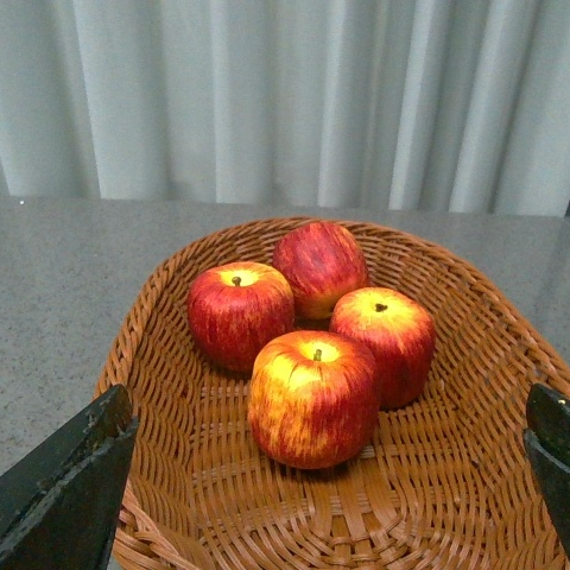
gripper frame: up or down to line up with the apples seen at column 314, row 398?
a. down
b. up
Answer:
a
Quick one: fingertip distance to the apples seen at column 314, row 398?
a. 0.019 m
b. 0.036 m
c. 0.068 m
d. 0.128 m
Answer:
d
